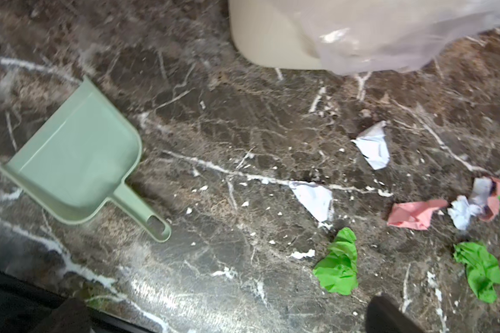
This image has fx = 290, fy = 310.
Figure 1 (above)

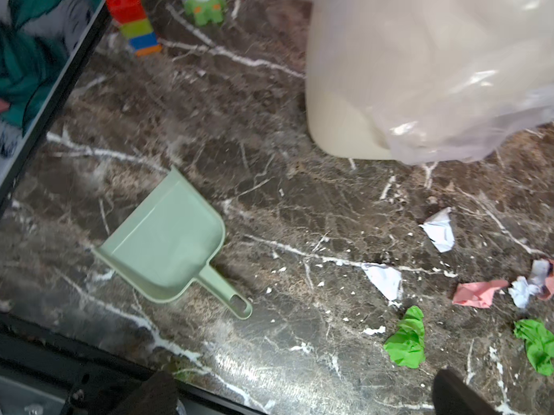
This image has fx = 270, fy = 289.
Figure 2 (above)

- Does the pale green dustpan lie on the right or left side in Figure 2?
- left
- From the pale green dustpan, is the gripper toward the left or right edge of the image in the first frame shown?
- right
